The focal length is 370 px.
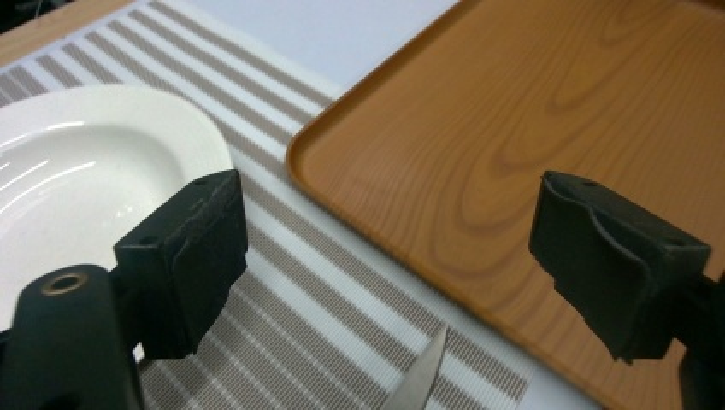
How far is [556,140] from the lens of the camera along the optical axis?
0.850ft

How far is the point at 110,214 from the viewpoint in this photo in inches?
9.10

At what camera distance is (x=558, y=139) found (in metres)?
0.260

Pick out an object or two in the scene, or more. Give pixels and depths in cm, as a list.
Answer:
- white deep plate [77,171]: 24.6 cm
- wooden tray [512,103]: 28.0 cm
- striped grey placemat [325,282]: 20.9 cm

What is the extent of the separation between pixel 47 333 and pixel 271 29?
34.7cm

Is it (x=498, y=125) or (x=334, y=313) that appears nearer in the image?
(x=334, y=313)

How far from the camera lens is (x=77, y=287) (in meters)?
0.062

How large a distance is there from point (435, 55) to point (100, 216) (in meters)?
0.275

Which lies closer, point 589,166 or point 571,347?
point 571,347

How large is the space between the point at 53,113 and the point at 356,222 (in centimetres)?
21.7

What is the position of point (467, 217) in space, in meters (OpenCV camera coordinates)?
(0.064, 0.008, 0.227)

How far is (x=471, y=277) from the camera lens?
20.6 centimetres

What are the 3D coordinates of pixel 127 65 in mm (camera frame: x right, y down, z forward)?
(-205, -122, 321)

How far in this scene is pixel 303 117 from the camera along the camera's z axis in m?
0.282

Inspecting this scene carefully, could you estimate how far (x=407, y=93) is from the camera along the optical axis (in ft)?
0.947

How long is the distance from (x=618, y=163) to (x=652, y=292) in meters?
0.220

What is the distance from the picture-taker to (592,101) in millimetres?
280

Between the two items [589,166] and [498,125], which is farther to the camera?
[498,125]
